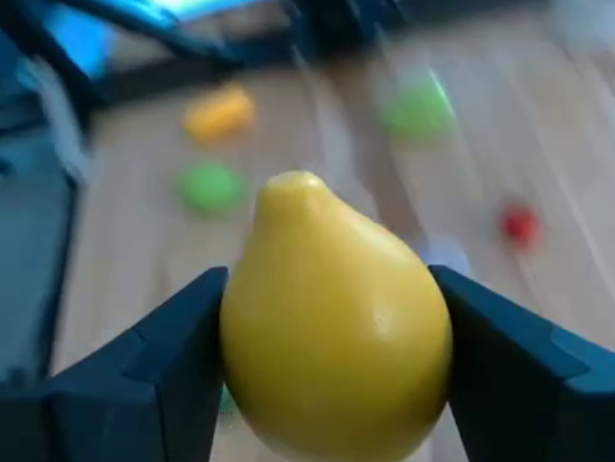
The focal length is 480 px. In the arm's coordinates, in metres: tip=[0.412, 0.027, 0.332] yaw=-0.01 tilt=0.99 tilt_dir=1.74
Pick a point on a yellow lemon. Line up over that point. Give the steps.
Yellow lemon: pixel (334, 321)
Spot straight below the gripper: (329, 288)
Gap right in the image ~ 0.004 m
Gap up in the image ~ -0.019 m
Image right, in the arm's axes = (cos(yaw), sin(yaw)) = (cos(-0.01), sin(-0.01)) = (1.000, -0.010)
Image up, in the arm's axes = (-sin(yaw), cos(yaw)) = (0.010, 1.000)
Move = gap right * image right + gap up * image up = 0.004 * (1.000, -0.010) + (-0.019) * (0.010, 1.000) = (0.004, -0.019) m
New position = tip + move = (0.412, 0.027) + (0.004, -0.019) = (0.416, 0.008) m
Distance to move = sqrt(0.004**2 + (-0.019)**2) = 0.019 m
Already lined up (within 0.02 m)? 0.019 < 0.02, so yes
